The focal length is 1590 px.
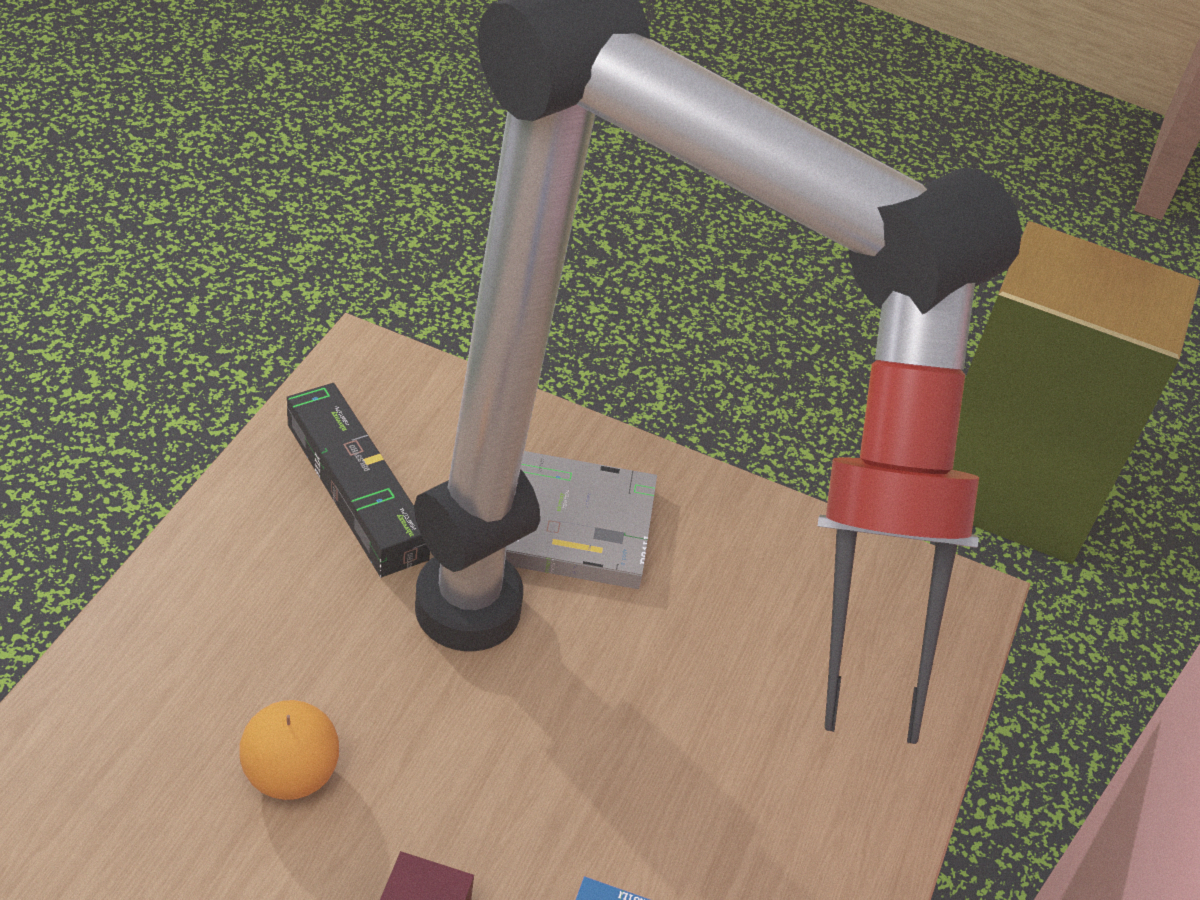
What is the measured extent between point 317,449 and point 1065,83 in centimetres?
242.1

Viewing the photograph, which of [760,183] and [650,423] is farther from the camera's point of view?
[650,423]

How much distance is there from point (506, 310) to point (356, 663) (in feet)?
1.248

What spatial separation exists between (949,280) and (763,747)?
0.509 meters

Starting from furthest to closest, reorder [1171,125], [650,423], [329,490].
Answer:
[1171,125], [650,423], [329,490]

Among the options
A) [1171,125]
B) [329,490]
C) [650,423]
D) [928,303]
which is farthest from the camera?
[1171,125]

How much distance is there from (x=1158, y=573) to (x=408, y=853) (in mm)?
1574

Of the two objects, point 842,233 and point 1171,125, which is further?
point 1171,125

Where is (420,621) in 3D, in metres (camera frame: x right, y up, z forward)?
(-0.146, -0.140, 1.294)

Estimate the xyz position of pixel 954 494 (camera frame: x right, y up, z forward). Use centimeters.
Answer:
(19.8, -2.5, 88.9)

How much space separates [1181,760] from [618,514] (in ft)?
1.656

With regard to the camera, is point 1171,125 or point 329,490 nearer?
point 329,490

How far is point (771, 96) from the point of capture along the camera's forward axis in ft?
10.365

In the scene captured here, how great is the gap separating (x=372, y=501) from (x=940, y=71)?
231.0 cm

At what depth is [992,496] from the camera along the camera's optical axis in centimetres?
235.4

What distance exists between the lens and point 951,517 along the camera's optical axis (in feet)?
2.922

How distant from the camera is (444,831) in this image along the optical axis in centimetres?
117.7

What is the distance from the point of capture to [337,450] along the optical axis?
1.375 metres

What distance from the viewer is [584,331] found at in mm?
2611

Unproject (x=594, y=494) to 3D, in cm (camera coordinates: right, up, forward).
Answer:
(-0.5, -3.9, 140.2)

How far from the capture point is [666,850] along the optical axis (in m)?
1.188

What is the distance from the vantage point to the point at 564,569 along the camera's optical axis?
135.2 cm

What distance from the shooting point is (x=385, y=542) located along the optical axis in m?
1.311
